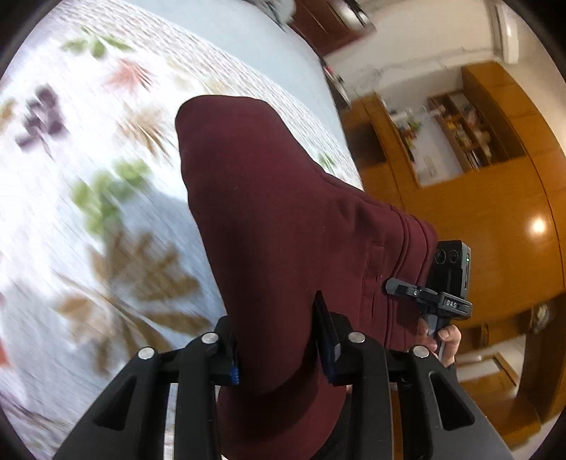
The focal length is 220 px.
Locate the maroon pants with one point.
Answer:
[283, 219]

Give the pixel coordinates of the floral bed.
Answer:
[88, 212]

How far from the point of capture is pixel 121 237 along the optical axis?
149mm

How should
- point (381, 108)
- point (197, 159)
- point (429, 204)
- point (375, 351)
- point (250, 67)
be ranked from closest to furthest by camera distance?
point (375, 351), point (197, 159), point (250, 67), point (429, 204), point (381, 108)

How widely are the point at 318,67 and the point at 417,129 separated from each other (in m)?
1.72

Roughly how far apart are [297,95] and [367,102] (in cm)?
187.2

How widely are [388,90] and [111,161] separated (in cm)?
264.7

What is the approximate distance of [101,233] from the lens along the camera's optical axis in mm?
134

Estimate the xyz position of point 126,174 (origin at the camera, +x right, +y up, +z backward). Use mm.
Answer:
(-152, 65, -164)

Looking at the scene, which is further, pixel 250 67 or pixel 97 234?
pixel 250 67

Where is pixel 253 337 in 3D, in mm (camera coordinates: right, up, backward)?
(-13, -43, -90)

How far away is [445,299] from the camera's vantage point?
20.6cm

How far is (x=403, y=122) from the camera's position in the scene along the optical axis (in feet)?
6.76

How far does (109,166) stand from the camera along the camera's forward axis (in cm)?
15.0

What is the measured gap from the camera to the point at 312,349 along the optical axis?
9.8 centimetres

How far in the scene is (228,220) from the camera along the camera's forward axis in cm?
8.8

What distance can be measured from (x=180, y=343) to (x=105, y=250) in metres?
0.10

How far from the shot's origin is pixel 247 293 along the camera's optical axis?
0.09 metres

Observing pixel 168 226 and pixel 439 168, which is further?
pixel 439 168
